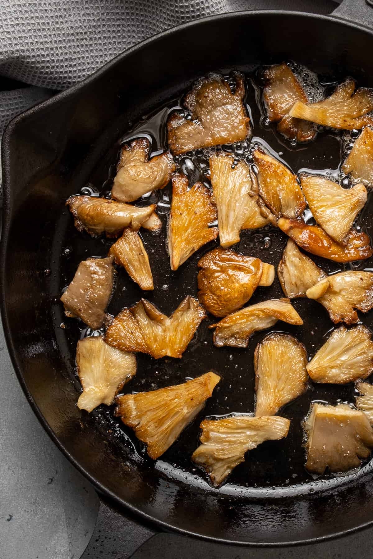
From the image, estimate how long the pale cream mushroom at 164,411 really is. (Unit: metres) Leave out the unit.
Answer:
0.054
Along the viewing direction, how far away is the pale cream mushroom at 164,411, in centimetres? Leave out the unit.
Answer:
41.8
